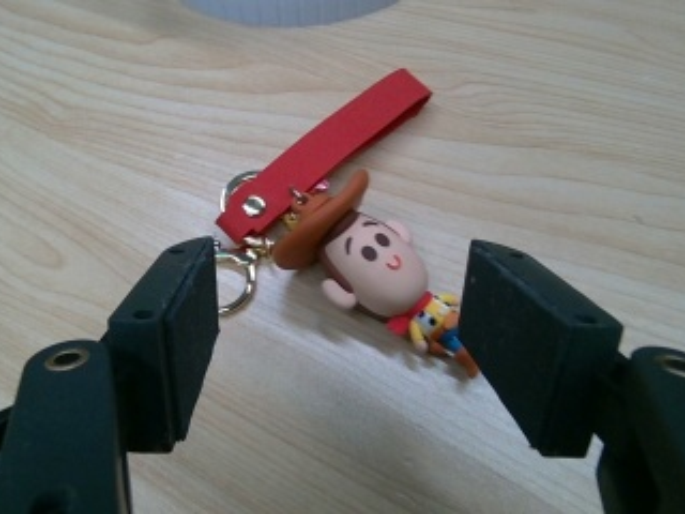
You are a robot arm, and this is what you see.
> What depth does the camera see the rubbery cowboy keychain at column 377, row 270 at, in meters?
0.137
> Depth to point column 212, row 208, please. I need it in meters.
0.176
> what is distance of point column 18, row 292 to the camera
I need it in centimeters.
15.3
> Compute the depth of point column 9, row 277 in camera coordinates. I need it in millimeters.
157
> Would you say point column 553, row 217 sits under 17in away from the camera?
yes
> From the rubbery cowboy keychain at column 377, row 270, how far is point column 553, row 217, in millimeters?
80
